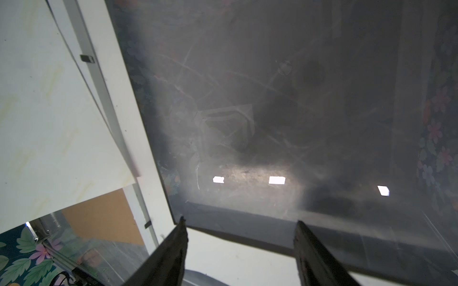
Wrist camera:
<question>From the gripper's perspective, how far above or below its aim is the pane at (x=298, y=100) in m?</question>
<answer>Up: 0.065 m</answer>
<question>What's the depth to the pane at (x=298, y=100) in m?</question>
<answer>0.088 m</answer>
<question>To grab the pane at (x=298, y=100), do I steer left or right?</question>
<answer>Right</answer>
